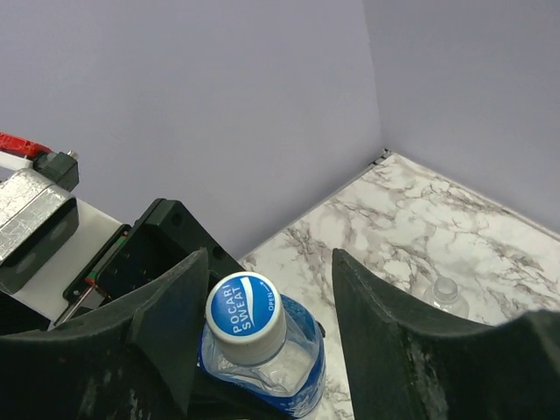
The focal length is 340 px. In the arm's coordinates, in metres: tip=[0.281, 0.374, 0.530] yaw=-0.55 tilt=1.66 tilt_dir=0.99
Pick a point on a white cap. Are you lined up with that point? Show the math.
White cap: at (246, 318)
Where the gripper would land, going straight down: (294, 306)
Offset right in the picture ≈ -0.007 m
Offset up in the picture ≈ -0.030 m
Picture right, in the arm's axes = (cos(yaw), sin(yaw)) = (cos(-0.55), sin(-0.55)) = (0.853, -0.523)
Picture up, in the arm's axes = (-sin(yaw), cos(yaw)) = (0.523, 0.853)
Move = offset right × picture right + offset up × picture up = -0.007 × (0.853, -0.523) + (-0.030) × (0.523, 0.853) = (-0.022, -0.022) m
New position = tip + move = (0.281, 0.374) + (-0.022, -0.022) = (0.259, 0.352) m
Distance to move = √((-0.022)² + (-0.022)²) = 0.031 m
Lined up (within 0.02 m)? 0.031 ≥ 0.02, so no
